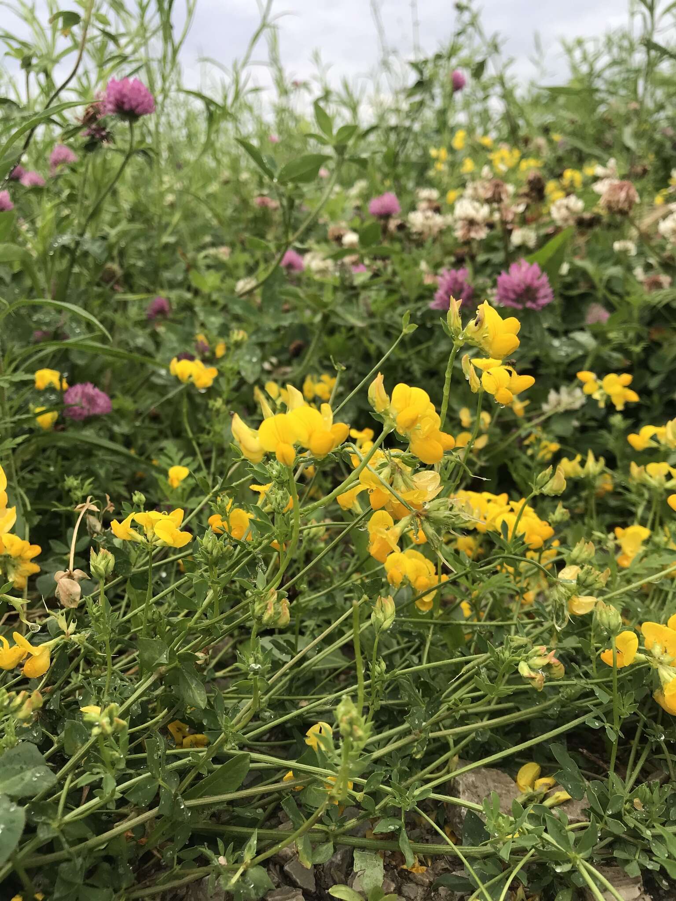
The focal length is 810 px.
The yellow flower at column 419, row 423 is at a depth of 185mm.
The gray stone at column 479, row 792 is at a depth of 228mm.
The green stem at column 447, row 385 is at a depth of 197mm.
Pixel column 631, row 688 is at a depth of 223mm.
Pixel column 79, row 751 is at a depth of 187mm.
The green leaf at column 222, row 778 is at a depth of 196mm.
